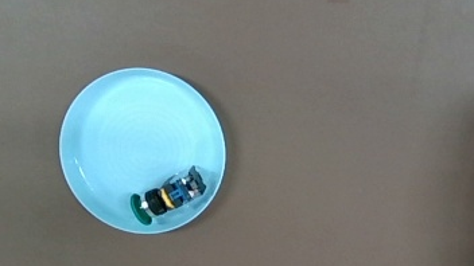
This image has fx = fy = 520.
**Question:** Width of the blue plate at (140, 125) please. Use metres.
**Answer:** 0.184 metres.

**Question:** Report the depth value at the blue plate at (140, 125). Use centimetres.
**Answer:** 58.0 centimetres.

